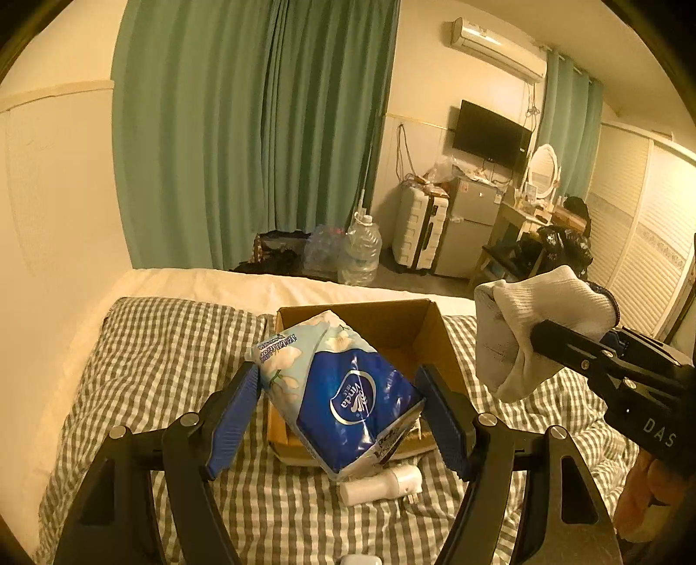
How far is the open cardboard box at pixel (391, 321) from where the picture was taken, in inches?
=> 15.4 inches
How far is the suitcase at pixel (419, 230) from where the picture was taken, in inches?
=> 75.8 inches
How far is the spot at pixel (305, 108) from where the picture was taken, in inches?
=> 65.2 inches
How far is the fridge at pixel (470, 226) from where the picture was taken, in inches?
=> 74.9 inches
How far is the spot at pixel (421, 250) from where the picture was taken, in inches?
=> 79.3 inches
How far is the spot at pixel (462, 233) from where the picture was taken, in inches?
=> 76.4 inches
